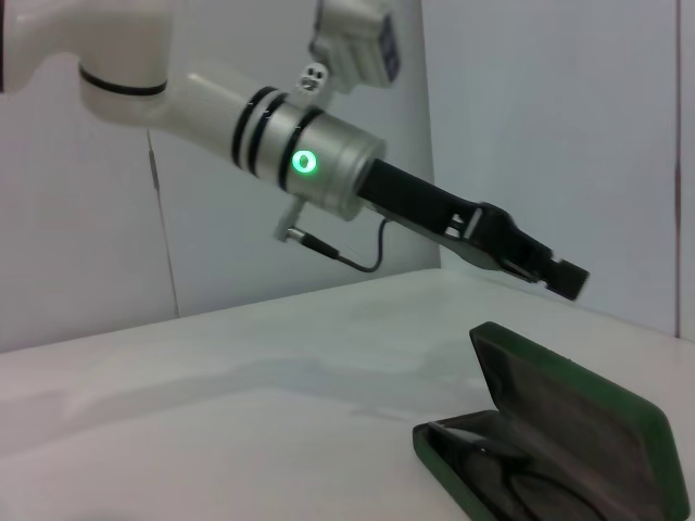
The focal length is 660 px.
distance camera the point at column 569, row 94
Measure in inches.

24.0 inches

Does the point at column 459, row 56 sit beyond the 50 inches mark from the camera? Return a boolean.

false

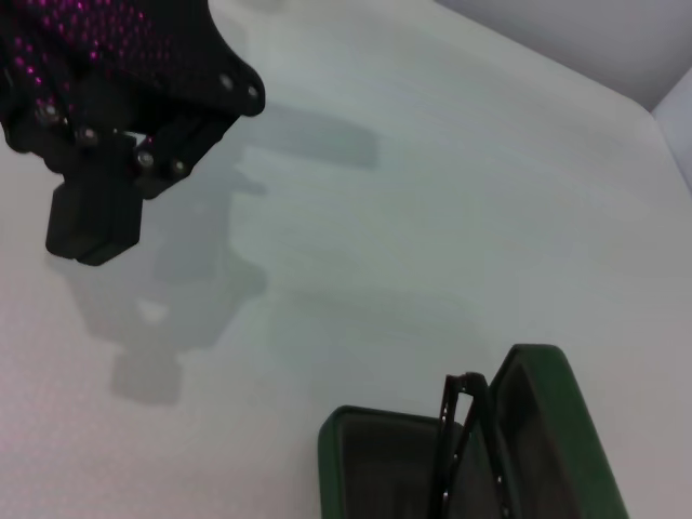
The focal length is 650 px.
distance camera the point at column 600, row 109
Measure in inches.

25.6 inches

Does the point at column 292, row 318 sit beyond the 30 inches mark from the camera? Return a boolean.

false

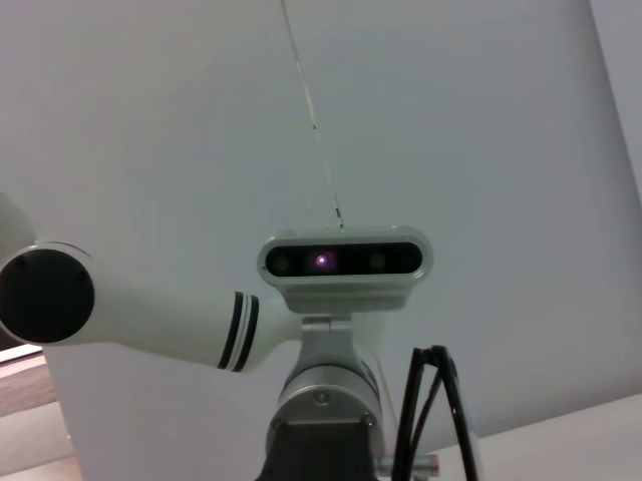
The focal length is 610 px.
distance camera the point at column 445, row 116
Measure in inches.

27.6 inches

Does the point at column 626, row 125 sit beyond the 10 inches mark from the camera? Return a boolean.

true

